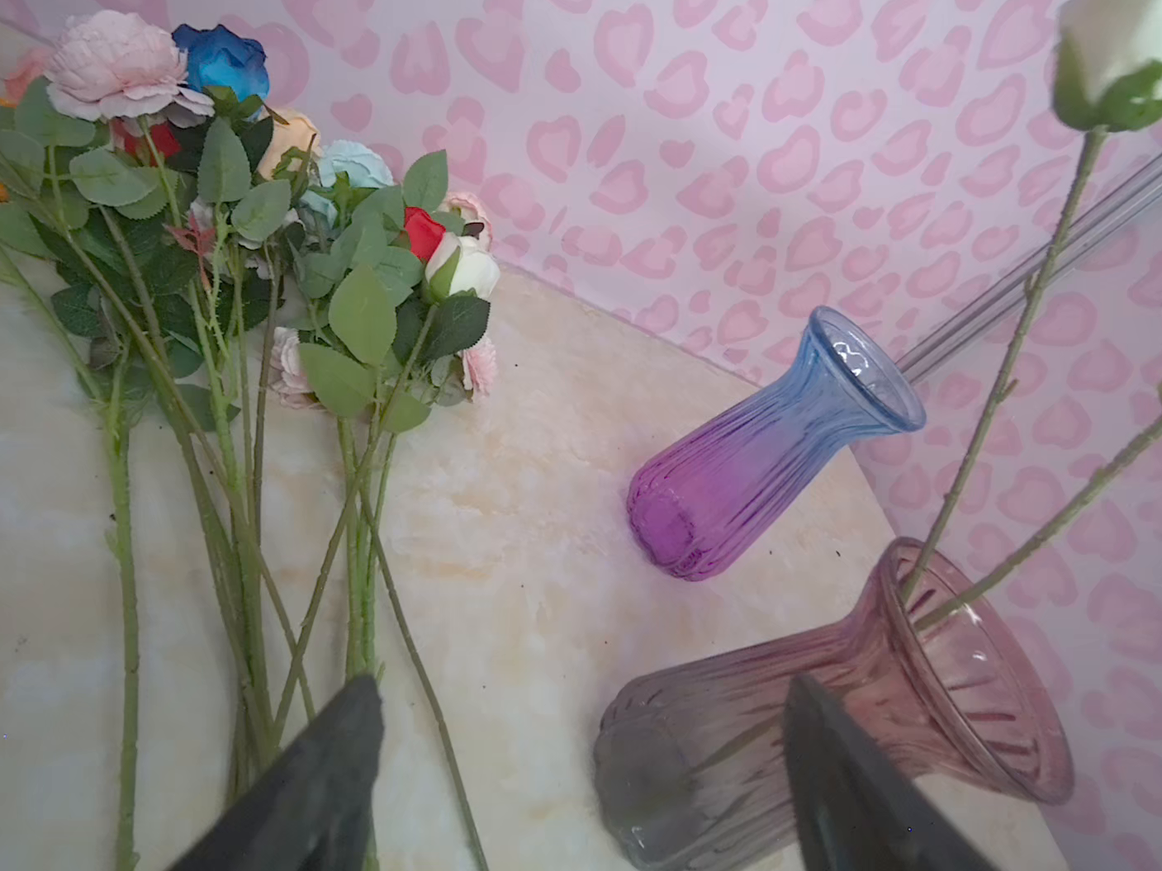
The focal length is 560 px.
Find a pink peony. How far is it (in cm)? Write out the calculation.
Position in the image: (116, 68)
Edges: (124, 13), (129, 116)
Apparent size = √((129 − 124)² + (116 − 13)²) = 103 px
Actual size ≈ 5.3 cm
Distance from the camera = focal length × actual size ÷ apparent size = 560 × 5.3 ÷ 103 = 28.8 cm
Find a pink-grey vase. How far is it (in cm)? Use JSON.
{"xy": [941, 690], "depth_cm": 19.5}
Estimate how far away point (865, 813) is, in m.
0.067
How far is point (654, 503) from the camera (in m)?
0.454
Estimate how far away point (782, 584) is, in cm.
55.4
